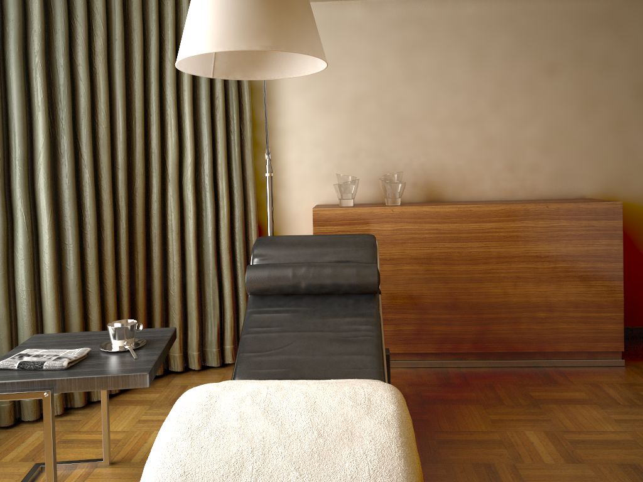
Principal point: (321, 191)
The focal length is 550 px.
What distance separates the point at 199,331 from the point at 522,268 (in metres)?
1.81

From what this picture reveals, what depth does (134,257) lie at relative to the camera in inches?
114

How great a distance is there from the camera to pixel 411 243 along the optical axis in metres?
3.05

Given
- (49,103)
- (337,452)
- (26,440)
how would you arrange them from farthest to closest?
(49,103)
(26,440)
(337,452)

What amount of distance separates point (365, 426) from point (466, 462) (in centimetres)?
98

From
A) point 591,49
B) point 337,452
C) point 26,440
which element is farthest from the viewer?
point 591,49

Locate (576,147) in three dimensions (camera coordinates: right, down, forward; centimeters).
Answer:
(157, -27, 341)

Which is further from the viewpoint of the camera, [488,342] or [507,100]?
[507,100]

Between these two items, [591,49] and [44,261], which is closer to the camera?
[44,261]

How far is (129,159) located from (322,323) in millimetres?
1380

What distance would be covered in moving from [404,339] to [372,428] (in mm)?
1817

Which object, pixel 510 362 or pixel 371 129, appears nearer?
pixel 510 362

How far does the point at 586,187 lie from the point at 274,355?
7.61 ft

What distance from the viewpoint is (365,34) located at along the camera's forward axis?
3.46m

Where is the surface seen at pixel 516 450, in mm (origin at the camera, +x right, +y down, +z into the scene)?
(753, 1001, 2141)

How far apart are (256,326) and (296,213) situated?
1328mm

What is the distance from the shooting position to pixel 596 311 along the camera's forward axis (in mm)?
3003

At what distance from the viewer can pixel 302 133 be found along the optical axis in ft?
11.5

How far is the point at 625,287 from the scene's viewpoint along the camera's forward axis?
3.42 metres

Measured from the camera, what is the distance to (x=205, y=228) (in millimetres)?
3125

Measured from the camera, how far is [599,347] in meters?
3.01

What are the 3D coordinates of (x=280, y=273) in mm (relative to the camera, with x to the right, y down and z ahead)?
(-170, 347, 2325)

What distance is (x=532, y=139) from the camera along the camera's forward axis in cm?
343
